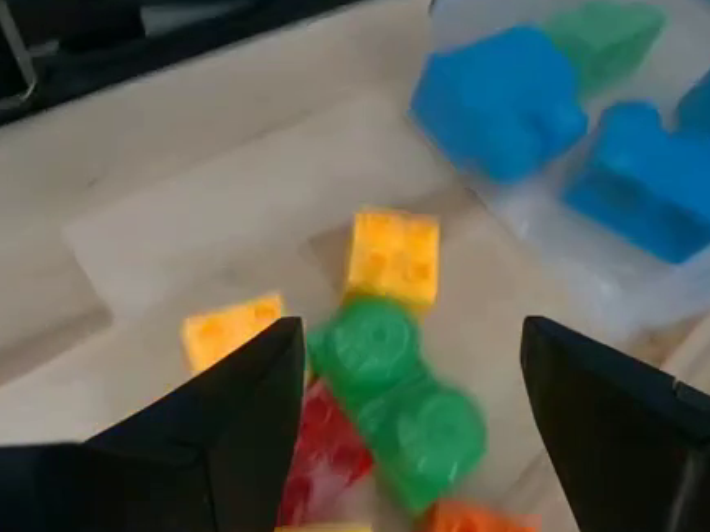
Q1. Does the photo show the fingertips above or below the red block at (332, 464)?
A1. The fingertips appear above the red block at (332, 464) in the photo.

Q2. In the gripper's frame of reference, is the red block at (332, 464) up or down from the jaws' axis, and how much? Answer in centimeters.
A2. The gripper should go 5.5 centimeters down.

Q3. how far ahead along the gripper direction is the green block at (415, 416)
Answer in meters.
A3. Around 0.030 meters to go.

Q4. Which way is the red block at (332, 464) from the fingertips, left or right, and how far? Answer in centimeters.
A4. Around 2.1 centimeters left.

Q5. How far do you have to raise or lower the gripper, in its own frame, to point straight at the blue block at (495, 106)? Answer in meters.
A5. You'd move 0.033 meters up.

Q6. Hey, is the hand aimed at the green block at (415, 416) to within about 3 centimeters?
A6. No

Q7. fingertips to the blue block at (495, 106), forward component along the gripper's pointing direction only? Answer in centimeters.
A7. The blue block at (495, 106) is 13.1 centimeters ahead.

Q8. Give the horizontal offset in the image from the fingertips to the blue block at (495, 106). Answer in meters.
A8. My estimate is 0.042 meters right.

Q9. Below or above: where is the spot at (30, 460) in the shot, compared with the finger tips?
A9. The spot at (30, 460) appears below the finger tips in the shot.

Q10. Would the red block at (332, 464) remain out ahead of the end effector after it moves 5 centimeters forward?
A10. No

